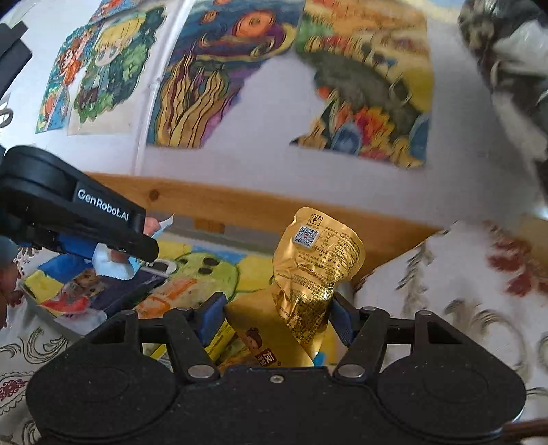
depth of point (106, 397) 3.9 centimetres
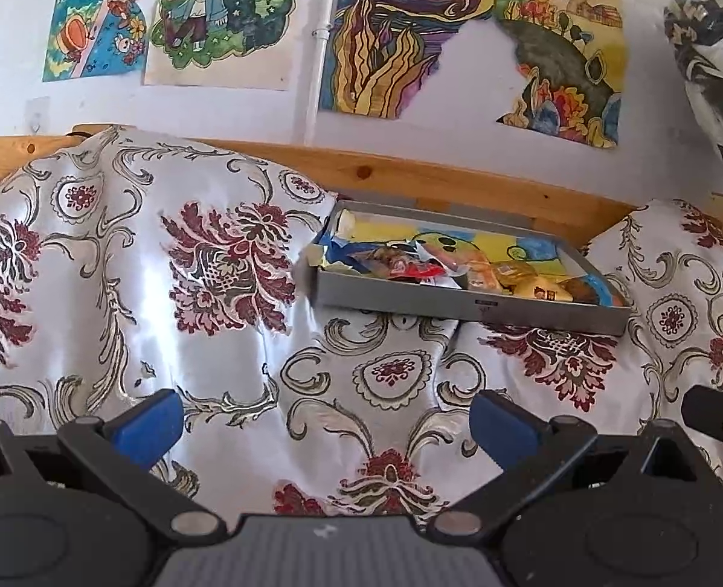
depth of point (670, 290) 46.6 centimetres
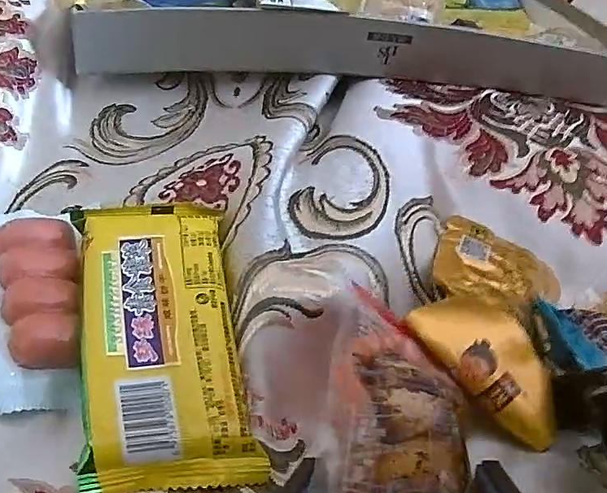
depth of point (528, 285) 23.7 centimetres
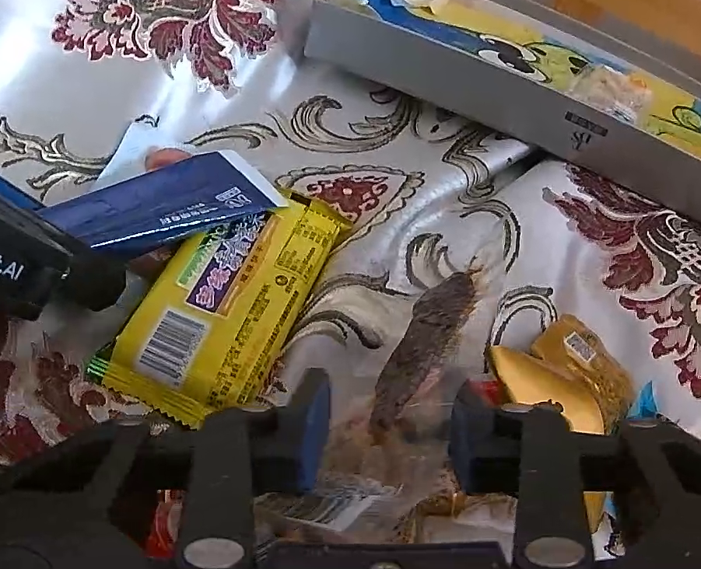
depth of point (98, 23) 28.2 centimetres
